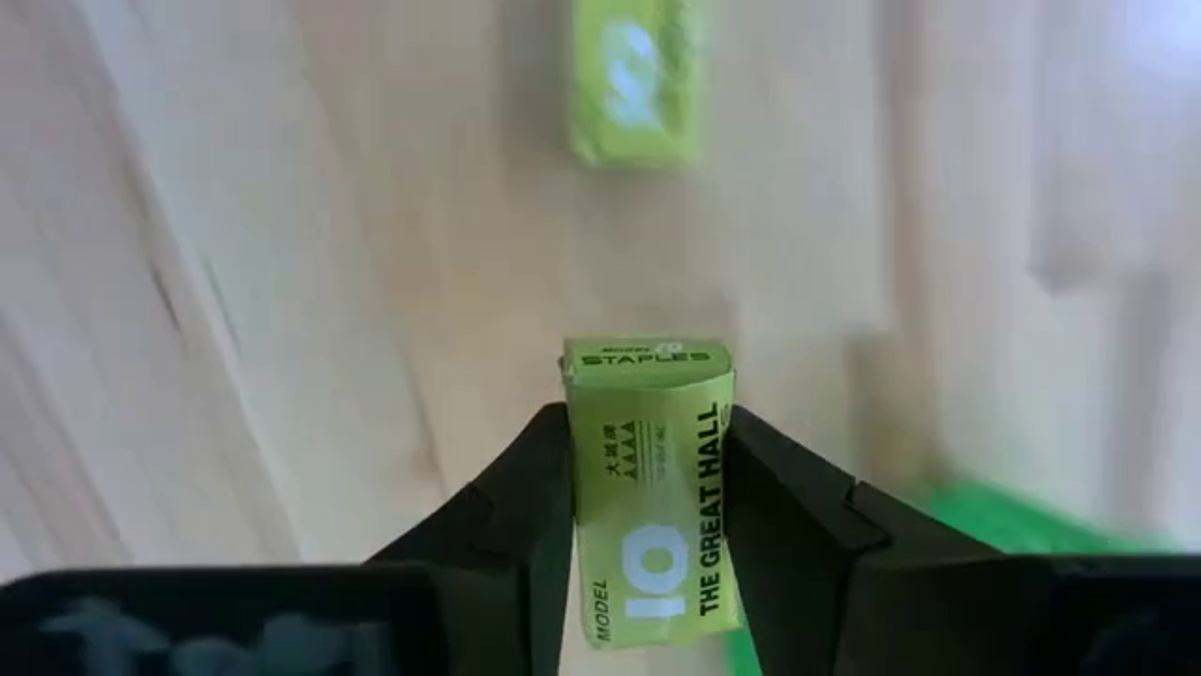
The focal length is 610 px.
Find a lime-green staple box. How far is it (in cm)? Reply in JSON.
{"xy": [635, 40], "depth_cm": 12.9}
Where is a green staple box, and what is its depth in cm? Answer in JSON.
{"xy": [648, 385], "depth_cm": 9.0}
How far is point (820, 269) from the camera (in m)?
0.162
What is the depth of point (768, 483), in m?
0.079
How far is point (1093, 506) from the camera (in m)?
0.194
